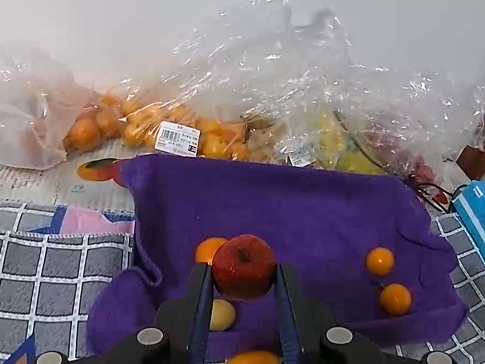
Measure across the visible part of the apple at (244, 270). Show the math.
Physical size ≈ 2.3 cm
Edge pixels: (239, 235), (248, 298)
Size in pixels = sqrt((248 - 239)^2 + (298 - 235)^2) = 64 px
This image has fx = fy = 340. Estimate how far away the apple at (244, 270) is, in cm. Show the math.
Distance = focal length * physical size / size in pixels = 340 * 2.3 / 64 = 12.2 cm
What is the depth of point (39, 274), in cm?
25.8
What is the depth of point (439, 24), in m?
0.442
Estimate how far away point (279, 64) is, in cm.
41.5
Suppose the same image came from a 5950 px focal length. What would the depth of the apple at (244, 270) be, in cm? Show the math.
Distance = focal length * physical size / size in pixels = 5950 * 2.3 / 64 = 213.8 cm
